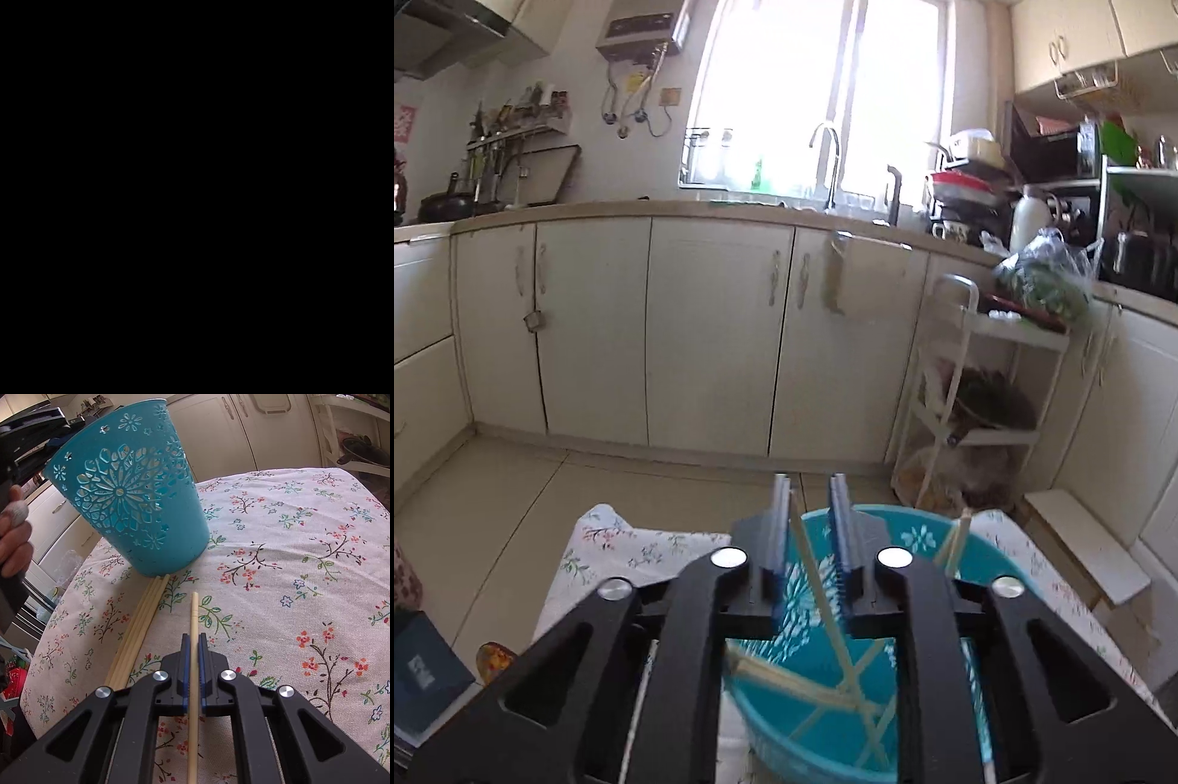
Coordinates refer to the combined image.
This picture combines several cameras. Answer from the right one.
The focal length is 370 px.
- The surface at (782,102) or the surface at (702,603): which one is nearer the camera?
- the surface at (702,603)
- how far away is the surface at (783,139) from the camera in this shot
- 127.8 cm
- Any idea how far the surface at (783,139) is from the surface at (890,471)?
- 135.9 cm
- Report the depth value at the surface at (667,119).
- 115.5 cm
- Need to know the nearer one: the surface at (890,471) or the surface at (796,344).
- the surface at (796,344)
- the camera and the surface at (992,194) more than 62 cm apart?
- yep
